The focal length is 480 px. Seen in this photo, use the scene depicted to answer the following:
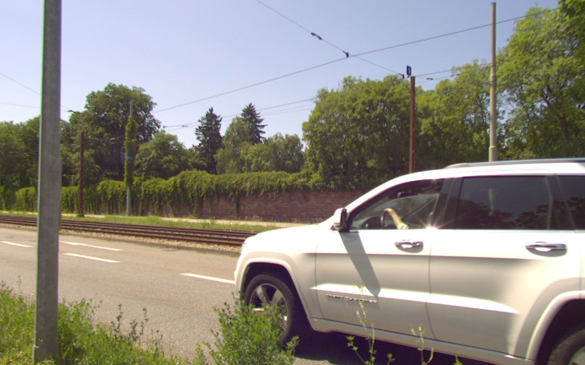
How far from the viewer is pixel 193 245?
1789 centimetres

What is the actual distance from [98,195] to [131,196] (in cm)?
639

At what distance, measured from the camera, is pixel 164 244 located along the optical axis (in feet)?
62.4

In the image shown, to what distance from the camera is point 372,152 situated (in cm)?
2537

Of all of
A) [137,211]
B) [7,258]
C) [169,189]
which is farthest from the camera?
[137,211]

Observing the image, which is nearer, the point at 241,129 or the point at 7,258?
the point at 7,258

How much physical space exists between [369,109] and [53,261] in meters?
16.8

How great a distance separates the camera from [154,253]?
1570 centimetres

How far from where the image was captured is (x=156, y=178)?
43.9m

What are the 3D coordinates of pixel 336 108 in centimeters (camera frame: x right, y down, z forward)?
(249, -410, 2714)

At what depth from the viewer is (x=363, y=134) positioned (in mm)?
25202

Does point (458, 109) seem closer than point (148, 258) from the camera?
No

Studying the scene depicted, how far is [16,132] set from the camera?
70.6 meters

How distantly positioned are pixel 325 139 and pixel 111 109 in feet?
108

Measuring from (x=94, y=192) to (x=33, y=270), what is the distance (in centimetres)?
4016

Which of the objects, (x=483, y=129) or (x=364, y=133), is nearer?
(x=483, y=129)

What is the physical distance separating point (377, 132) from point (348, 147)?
315cm

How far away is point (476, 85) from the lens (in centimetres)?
2068

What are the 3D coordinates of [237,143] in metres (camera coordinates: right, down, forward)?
(-7.78, -5.38, 68.01)

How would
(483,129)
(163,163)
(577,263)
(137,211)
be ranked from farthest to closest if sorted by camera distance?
(163,163)
(137,211)
(483,129)
(577,263)

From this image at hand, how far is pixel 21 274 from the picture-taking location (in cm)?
1013

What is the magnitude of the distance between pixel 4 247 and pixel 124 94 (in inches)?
1470

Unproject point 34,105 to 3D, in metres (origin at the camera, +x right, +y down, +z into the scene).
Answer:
(-2.09, -0.61, 3.85)
